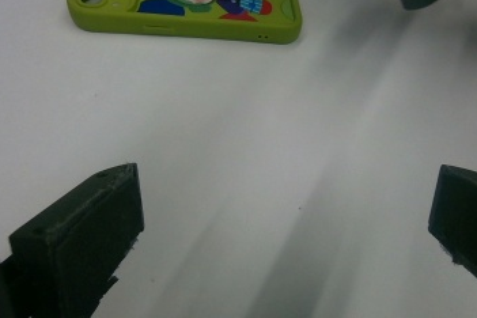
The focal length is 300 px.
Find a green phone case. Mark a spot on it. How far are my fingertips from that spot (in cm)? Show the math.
Where the fingertips would meet: pixel (286, 171), depth ~ 11.2 cm
Green phone case: pixel (242, 15), depth ~ 19.5 cm
Forward = object depth - fingertip depth = 19.5 - 11.2 = 8.3 cm
Right of the fingertips ~ -2.1 cm
Down from the fingertips ~ -9.9 cm
Total distance = sqrt(forward**2 + right**2 + down**2) = sqrt(8.3**2 + (-2.1)**2 + (-9.9)**2) = 13.1 cm
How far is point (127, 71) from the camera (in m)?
0.169
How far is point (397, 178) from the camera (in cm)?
15.8
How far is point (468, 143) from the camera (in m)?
0.181
